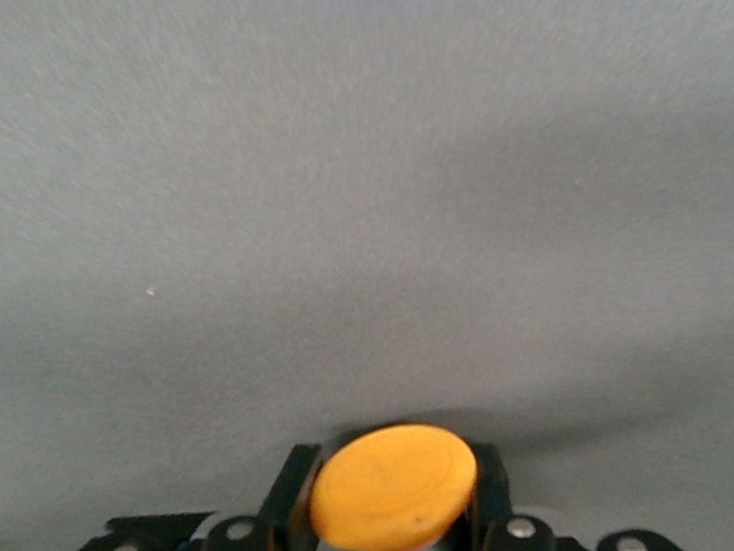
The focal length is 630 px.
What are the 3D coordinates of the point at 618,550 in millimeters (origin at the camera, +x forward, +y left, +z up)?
(106, -44, -48)

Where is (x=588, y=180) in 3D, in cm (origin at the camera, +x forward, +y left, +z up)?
(14.9, -5.4, 2.3)

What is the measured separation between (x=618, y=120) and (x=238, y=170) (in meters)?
0.092

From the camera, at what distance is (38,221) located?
0.164 m

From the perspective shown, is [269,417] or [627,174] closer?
[627,174]

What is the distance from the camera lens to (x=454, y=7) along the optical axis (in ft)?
0.468

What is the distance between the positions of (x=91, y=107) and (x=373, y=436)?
10.6 centimetres

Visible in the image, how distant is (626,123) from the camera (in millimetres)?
145

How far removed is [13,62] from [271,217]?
0.070 meters

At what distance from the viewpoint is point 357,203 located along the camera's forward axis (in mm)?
155

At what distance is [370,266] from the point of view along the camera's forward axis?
159 mm

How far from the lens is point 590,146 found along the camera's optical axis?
5.77 inches

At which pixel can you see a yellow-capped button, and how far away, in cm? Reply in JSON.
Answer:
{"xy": [392, 491], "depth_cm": 14.4}

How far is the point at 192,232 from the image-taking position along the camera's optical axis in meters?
0.161

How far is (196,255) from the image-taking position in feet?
0.532

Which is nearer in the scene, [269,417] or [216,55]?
[216,55]

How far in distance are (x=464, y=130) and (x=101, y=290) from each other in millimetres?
101
